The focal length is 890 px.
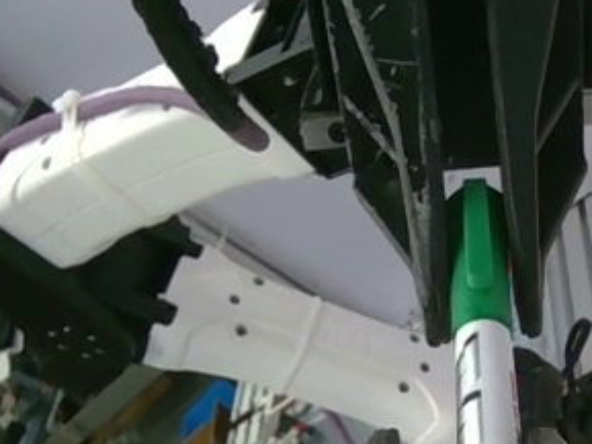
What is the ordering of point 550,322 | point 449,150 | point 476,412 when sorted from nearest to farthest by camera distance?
1. point 476,412
2. point 449,150
3. point 550,322

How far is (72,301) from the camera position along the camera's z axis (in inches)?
19.14

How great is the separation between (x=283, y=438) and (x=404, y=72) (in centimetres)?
85.1

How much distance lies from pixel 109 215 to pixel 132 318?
7.6cm

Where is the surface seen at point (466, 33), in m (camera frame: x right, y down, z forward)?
(0.037, -0.041, 0.194)

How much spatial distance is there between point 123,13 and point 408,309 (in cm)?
39.7

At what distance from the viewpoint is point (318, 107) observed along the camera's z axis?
0.782 ft

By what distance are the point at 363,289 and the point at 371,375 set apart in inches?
15.76

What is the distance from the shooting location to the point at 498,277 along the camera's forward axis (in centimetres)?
15.8

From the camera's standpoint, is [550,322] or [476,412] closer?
[476,412]

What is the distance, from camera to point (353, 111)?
21.2 cm

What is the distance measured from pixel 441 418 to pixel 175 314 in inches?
6.59

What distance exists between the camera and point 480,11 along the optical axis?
19.3 cm

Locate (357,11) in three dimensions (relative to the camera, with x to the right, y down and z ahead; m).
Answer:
(0.013, -0.042, 0.182)

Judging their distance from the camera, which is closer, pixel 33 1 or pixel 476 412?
pixel 476 412

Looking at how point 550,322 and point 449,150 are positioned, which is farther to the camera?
point 550,322

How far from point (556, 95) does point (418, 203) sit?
4.7 centimetres

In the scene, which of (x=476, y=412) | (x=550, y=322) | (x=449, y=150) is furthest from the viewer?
(x=550, y=322)

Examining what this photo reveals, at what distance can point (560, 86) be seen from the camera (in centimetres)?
19.6

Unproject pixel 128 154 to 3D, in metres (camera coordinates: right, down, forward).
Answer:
(-0.070, -0.028, 0.420)

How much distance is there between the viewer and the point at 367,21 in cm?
18.2

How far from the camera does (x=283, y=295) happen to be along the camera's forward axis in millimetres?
528

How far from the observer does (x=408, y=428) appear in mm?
533
